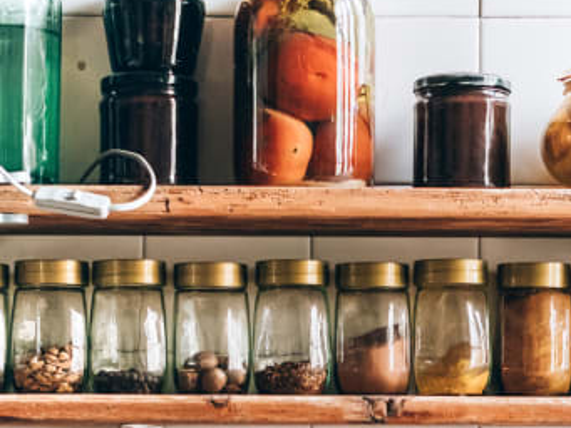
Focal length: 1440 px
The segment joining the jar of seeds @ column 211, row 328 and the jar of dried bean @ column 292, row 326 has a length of 7 centimetres.
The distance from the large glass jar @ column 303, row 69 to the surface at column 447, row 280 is 22 centimetres.
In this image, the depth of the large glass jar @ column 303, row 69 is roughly 121 centimetres.
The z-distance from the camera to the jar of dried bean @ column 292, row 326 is 126 centimetres.
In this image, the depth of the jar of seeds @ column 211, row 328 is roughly 126 centimetres.
